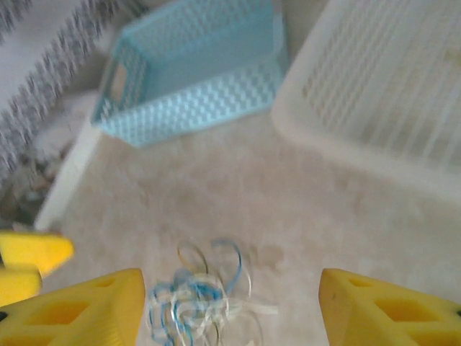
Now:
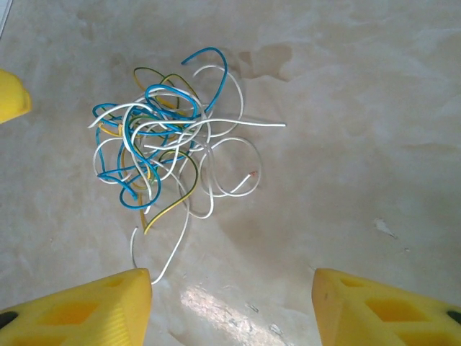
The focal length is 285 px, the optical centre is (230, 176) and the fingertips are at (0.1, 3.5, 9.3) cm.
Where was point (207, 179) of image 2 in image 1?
[225, 342]
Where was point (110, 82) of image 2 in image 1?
[159, 244]
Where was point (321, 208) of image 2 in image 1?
out of view
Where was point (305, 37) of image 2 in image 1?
[292, 245]
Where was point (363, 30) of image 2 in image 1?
[328, 250]
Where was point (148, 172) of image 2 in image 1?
[185, 334]
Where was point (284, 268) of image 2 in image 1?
out of view
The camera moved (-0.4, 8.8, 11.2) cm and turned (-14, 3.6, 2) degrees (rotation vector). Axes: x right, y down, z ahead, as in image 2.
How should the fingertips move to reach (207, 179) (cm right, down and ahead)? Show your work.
Same point in image 1: (225, 342)
Lens distortion: small
Corrected for the turn = (225, 342) rotated by (14, -3.6, -2) degrees = (212, 260)
Disparity in y = 260 − 179 = 81 px
Pixels from centre = 260 − 176 = 84 px
Depth = (focal length × move down − pixels from centre × move ahead) ÷ disparity = (285 × 8.8 − 84 × 11.2) ÷ 81 = (2508 − 940.8) ÷ 81 = 1567.2 ÷ 81 = 19.3 cm
Right of the camera = (x − centre x) × depth ÷ focal length = (207 − 230) × 19.3 ÷ 285 = -1.6 cm
Down from the camera = (y − centre y) × depth ÷ focal length = (179 − 176) × 19.3 ÷ 285 = 0.2 cm
Offset = (right, down, depth) − fingertips = (-1.6, 0.2, 19.3) − (0.1, 3.5, 9.3) = (-1.7, -3.3, 10.0) cm
Between the fingers? no
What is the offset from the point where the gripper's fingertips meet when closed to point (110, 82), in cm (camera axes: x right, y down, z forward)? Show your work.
Same point in image 1: (159, 244)
Lens distortion: small
Corrected for the turn = (159, 244) rotated by (14, -3.6, -2) degrees = (143, 176)
Disparity in y = 176 − 82 = 94 px
Pixels from centre = 176 − 176 = 0 px
Depth = (focal length × move down − pixels from centre × move ahead) ÷ disparity = (285 × 8.8 − 0 × 11.2) ÷ 94 = (2508 − 0) ÷ 94 = 2508 ÷ 94 = 26.7 cm
Right of the camera ≈ -11.4 cm
Down from the camera ≈ -8.9 cm
Offset = (right, down, depth) − fingertips = (-11.4, -8.9, 26.7) − (0.1, 3.5, 9.3) = (-11.5, -12.4, 17.4) cm
Between the fingers? no
